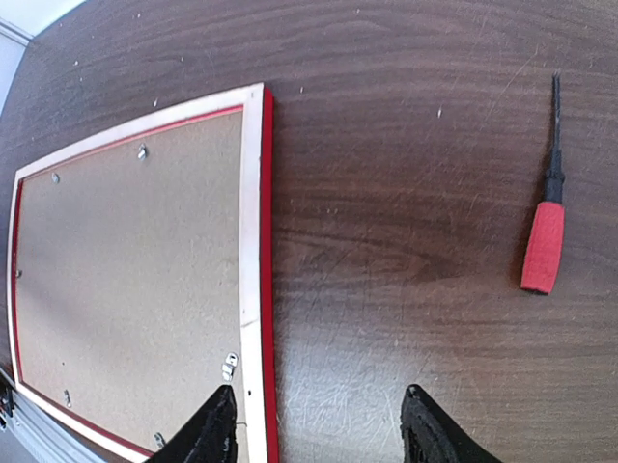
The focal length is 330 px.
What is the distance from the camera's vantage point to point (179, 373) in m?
0.231

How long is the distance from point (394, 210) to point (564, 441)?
0.217 m

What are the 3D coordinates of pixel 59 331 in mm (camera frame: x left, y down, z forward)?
(295, 118, 288)

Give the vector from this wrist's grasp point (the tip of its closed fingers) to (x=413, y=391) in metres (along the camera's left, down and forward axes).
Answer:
(-0.028, -0.006, -0.006)

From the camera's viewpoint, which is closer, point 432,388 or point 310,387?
point 432,388

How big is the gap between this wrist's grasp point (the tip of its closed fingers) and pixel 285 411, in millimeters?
148

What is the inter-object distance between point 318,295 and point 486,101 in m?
0.182

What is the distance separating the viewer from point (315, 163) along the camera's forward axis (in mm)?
231

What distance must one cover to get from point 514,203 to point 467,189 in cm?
3.4

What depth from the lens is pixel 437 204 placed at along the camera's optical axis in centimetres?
20.3

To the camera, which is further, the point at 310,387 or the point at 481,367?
the point at 310,387

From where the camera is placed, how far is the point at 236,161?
0.236 metres

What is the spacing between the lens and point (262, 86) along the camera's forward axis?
9.03 inches

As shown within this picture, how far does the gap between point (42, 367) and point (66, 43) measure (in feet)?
1.723

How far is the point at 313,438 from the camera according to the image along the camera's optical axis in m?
0.207

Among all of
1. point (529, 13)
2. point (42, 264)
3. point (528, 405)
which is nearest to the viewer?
point (528, 405)

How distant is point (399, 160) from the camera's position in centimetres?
21.4

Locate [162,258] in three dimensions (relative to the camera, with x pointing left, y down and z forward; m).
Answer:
(0.123, 0.023, 0.247)

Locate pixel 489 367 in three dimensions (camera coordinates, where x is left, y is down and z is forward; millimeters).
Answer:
(-114, 90, 180)

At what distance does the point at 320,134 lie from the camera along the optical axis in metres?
0.233

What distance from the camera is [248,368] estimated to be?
0.676ft

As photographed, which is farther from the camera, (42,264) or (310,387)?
(42,264)

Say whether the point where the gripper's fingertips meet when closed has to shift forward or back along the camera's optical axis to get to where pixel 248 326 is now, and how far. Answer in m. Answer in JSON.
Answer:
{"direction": "forward", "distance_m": 0.118}

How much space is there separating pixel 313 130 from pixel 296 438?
230 mm

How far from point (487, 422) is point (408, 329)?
0.091m

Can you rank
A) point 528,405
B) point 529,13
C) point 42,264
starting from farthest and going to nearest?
1. point 42,264
2. point 529,13
3. point 528,405

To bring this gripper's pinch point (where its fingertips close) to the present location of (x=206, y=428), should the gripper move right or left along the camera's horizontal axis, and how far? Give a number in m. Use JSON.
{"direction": "left", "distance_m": 0.028}
